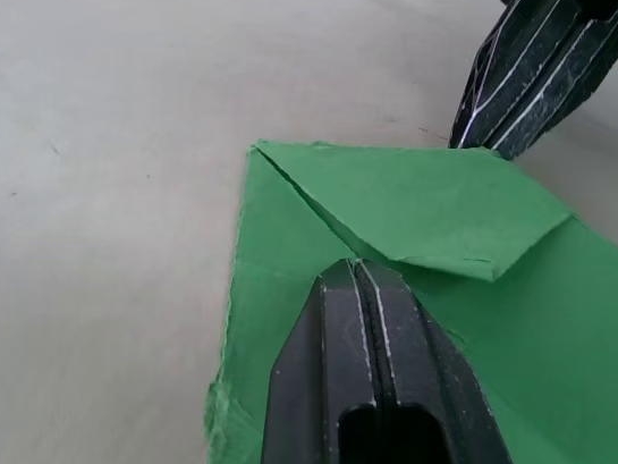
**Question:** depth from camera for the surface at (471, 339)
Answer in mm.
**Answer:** 98 millimeters

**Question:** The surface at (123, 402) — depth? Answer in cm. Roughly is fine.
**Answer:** 9 centimeters

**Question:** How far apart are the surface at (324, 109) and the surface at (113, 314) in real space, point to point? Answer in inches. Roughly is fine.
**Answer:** 4 inches

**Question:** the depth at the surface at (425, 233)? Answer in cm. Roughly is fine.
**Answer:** 11 centimeters

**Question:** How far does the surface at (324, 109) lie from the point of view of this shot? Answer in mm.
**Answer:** 157 millimeters

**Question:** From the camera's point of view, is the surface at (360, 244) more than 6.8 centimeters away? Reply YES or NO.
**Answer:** YES

